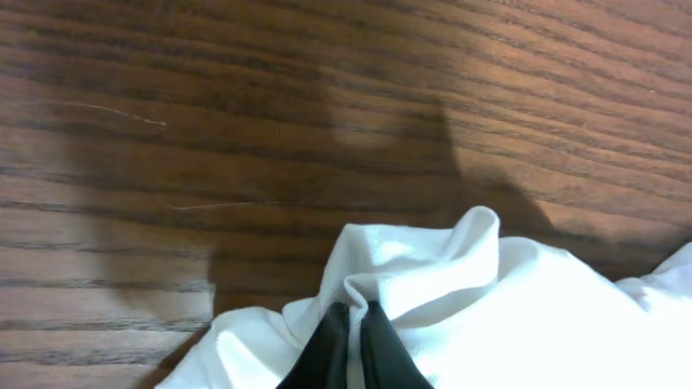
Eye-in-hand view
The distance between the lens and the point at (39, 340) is 9.0 cm.
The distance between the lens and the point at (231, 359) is 9.4 cm.
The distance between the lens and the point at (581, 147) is 12.5 cm.
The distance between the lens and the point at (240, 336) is 9.7 cm.
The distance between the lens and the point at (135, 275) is 9.2 cm.
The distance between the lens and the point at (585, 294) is 12.5 cm.
